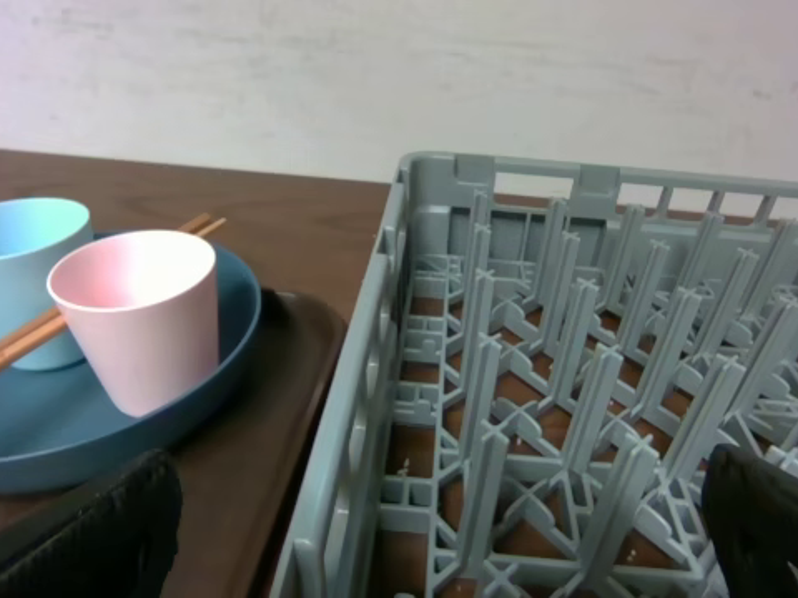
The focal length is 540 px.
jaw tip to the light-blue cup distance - 33.5 cm
